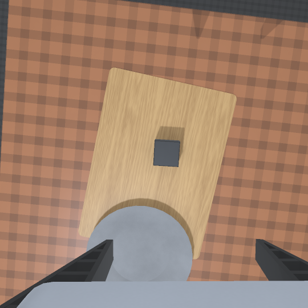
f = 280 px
- To aim at the cube, where should the TCP go, across and up or down? Answer in a sentence.
- You point straight at the cube after moving 9 millimeters to the left and 29 millimeters up.
- I need the approach-axis distance from the fingertips to the plate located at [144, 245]. Answer in a sentence.
- The remaining forward travel before the fingers are even with the plate is 318 millimeters.
- Tell me the sideways offset of the plate relative to the end effector. Answer in a sentence.
- The sideways correction needed to align the end effector with the plate is 46 millimeters to the left.
- What's the forward offset of the cube from the fingertips along the tool axis? Answer in a sentence.
- Ignoring sideways offset, the cube is ahead of the fingertips along the tool axis by 281 millimeters.
